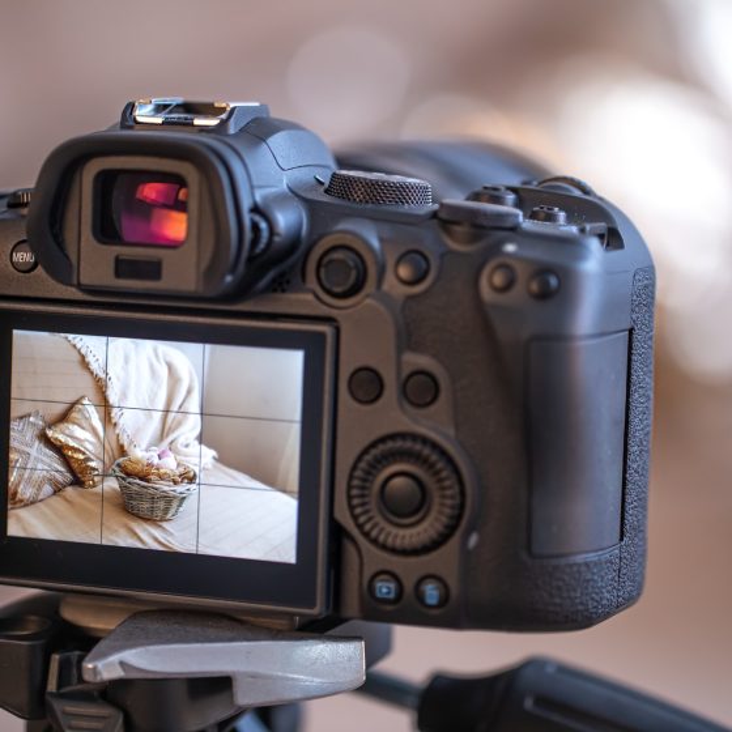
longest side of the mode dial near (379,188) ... 0.02 meters
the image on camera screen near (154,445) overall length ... 0.06 meters
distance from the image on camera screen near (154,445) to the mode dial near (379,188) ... 0.07 meters
